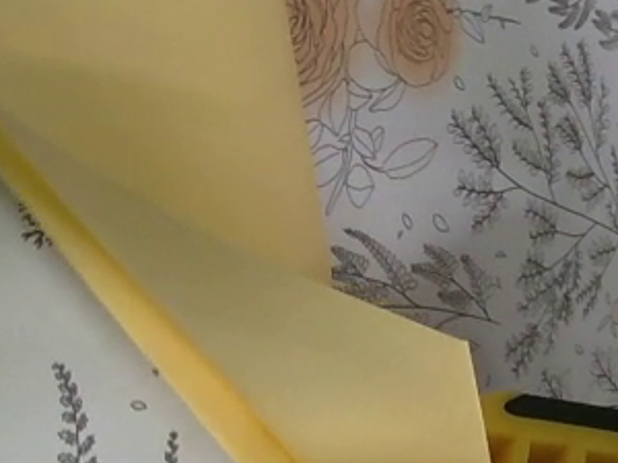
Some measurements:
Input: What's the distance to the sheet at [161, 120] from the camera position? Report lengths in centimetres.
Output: Roughly 14.3 cm.
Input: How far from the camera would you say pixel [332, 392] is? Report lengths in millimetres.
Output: I'd say 132 mm.
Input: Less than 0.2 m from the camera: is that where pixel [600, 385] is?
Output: No
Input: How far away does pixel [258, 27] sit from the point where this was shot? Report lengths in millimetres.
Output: 157 mm or so.
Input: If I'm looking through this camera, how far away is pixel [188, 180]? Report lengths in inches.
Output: Roughly 5.8 in from the viewpoint.
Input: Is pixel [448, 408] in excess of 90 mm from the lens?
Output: Yes
